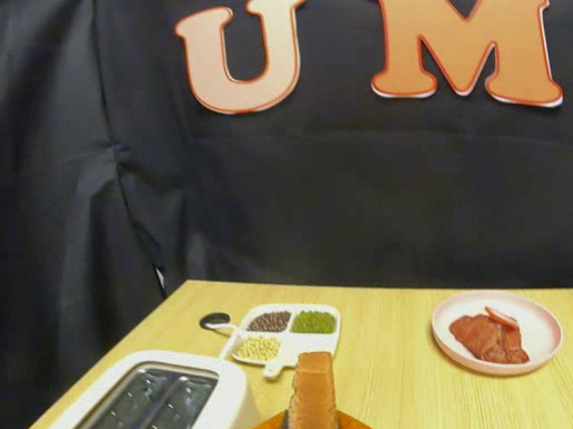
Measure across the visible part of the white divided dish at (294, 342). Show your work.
True size ≈ 16.7 cm
Edge pixels: (227, 341), (338, 341)
Size in pixels = 338 - 227 = 111 px
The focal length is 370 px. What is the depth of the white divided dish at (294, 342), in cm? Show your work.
Distance from the camera = focal length * true size / size in pixels = 370 * 16.7 / 111 = 55.7 cm
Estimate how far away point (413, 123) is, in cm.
64.1
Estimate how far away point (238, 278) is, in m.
1.02
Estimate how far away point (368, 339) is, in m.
0.56
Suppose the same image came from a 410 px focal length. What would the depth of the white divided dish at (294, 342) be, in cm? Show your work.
Distance from the camera = focal length * true size / size in pixels = 410 * 16.7 / 111 = 61.7 cm
